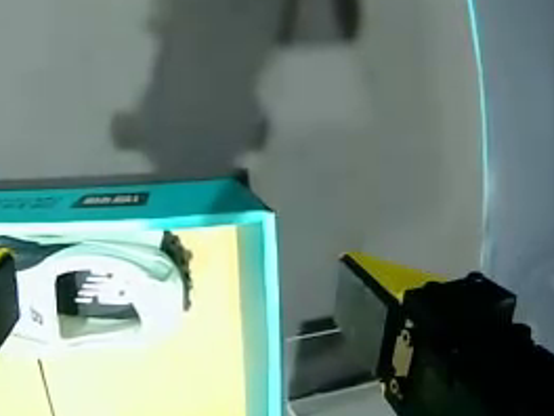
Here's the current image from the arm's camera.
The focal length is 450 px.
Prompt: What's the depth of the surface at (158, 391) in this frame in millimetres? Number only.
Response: 438

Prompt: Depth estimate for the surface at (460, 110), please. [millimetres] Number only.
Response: 455

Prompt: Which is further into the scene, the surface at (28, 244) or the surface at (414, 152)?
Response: surface at (414, 152)

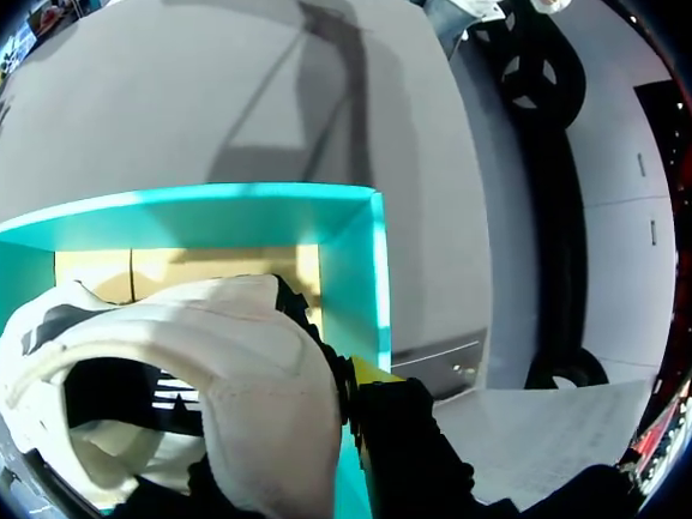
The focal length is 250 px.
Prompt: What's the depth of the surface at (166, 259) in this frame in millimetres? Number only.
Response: 218

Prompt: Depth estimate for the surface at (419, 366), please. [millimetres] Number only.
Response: 318

